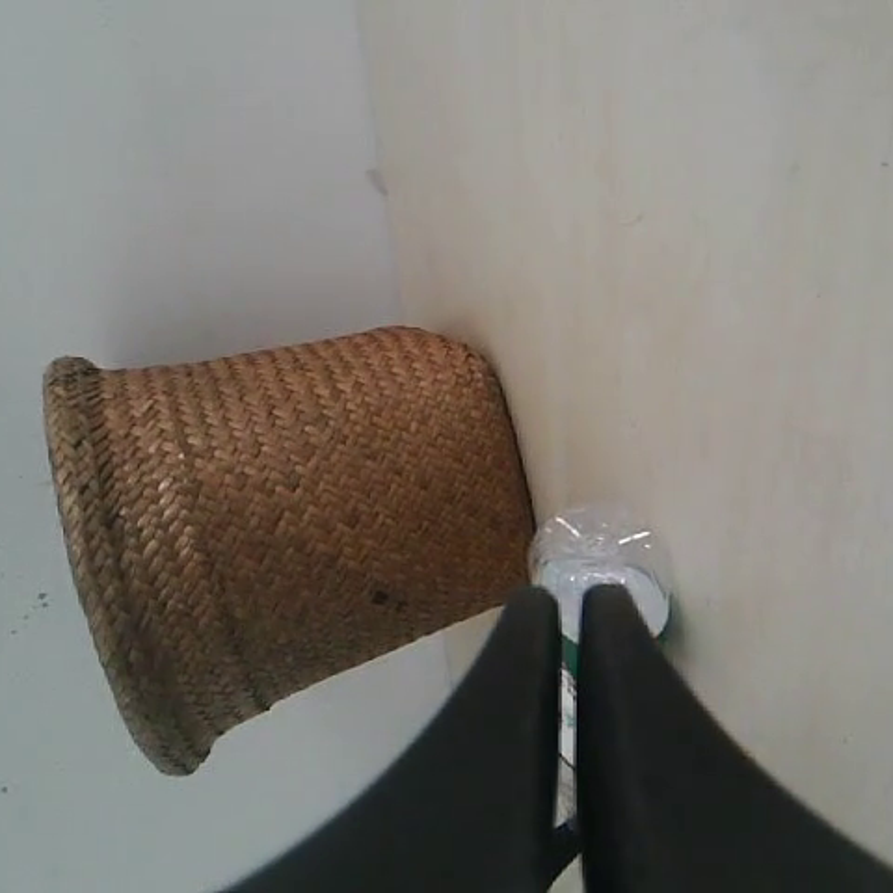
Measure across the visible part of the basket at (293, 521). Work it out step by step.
Actual size ≈ 23.9 cm
Edges: (72, 578), (523, 472)
Apparent size = sqrt((523 - 72)^2 + (578 - 472)^2) = 463 px
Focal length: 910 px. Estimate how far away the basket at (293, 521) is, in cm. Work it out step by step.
Depth = focal length * actual size / apparent size = 910 * 23.9 / 463 = 47.0 cm
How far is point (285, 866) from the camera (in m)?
0.061
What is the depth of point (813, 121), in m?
0.238
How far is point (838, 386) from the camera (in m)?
0.260
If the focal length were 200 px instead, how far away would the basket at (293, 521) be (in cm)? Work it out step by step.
Depth = focal length * actual size / apparent size = 200 * 23.9 / 463 = 10.3 cm
